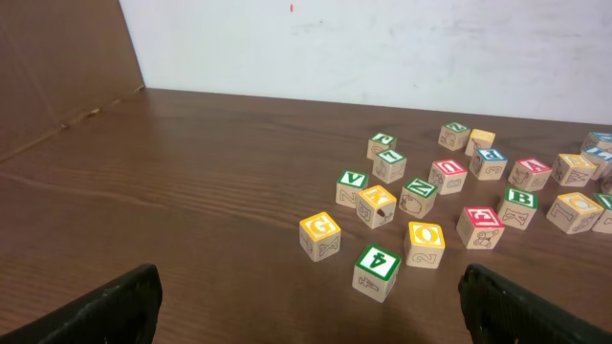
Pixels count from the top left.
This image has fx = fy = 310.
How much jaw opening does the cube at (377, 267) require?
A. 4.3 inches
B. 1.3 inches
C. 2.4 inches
B

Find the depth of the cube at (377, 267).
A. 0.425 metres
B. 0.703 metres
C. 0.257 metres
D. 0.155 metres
C

